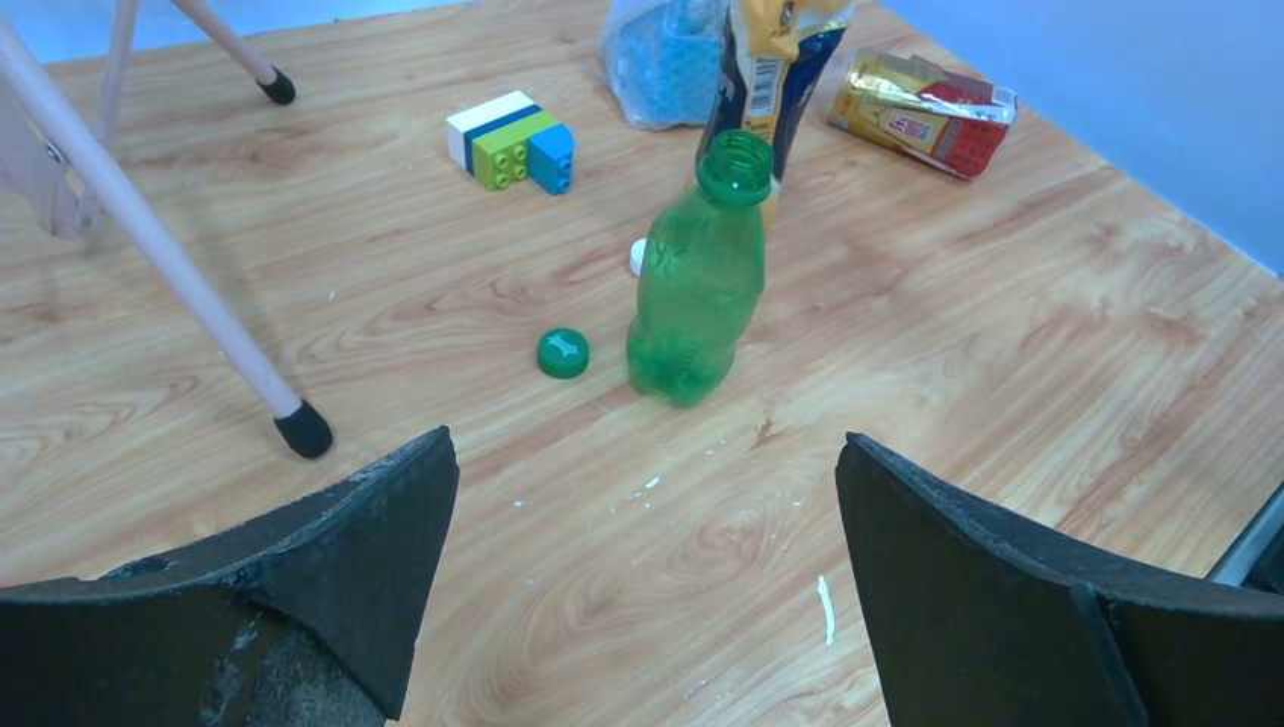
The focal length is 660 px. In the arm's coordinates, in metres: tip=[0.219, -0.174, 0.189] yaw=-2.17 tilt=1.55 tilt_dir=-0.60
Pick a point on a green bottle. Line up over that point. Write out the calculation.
Green bottle: pixel (701, 279)
Spot straight below the gripper: (592, 655)
Offset right in the image ≈ 0.034 m
Offset up in the image ≈ 0.133 m
Image right, in the arm's axes = (cos(yaw), sin(yaw)) = (cos(-2.17), sin(-2.17)) = (-0.564, -0.826)
Image up, in the arm's axes = (-sin(yaw), cos(yaw)) = (0.826, -0.564)
Move = offset right * image right + offset up * image up = 0.034 * (-0.564, -0.826) + 0.133 * (0.826, -0.564) = (0.091, -0.103) m
Target = tip + move = (0.219, -0.174) + (0.091, -0.103) = (0.310, -0.277) m
Length of the move = sqrt(0.091^2 + (-0.103)^2) = 0.137 m
Lined up already (within 0.02 m)? 0.137 >= 0.02, so no
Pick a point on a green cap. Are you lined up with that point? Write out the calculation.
Green cap: pixel (564, 344)
Spot straight below the gripper: (592, 655)
Offset right in the image ≈ -0.026 m
Offset up in the image ≈ 0.161 m
Image right, in the arm's axes = (cos(yaw), sin(yaw)) = (cos(-2.17), sin(-2.17)) = (-0.564, -0.826)
Image up, in the arm's axes = (-sin(yaw), cos(yaw)) = (0.826, -0.564)
Move = offset right * image right + offset up * image up = -0.026 * (-0.564, -0.826) + 0.161 * (0.826, -0.564) = (0.148, -0.069) m
Target = tip + move = (0.219, -0.174) + (0.148, -0.069) = (0.367, -0.243) m
Length of the move = sqrt(0.148^2 + (-0.069)^2) = 0.163 m
Lined up (within 0.02 m)? 0.163 >= 0.02, so no
